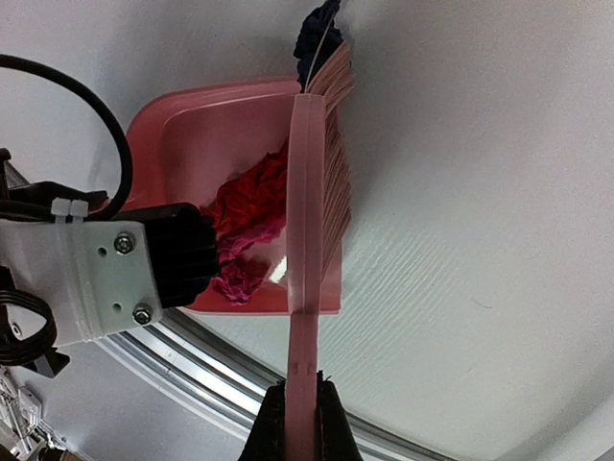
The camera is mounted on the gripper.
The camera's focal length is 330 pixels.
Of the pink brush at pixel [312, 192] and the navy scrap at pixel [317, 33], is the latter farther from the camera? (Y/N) Y
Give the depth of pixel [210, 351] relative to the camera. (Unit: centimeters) It's roughly 24.5 cm from the lens.
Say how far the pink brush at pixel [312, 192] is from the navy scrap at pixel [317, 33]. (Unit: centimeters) They're about 10.6 cm apart.
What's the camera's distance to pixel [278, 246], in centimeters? I'd estimate 20.5 cm.
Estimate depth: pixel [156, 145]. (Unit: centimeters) Looks like 19.0 cm.
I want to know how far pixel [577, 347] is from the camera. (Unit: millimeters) Maybe 194 mm.
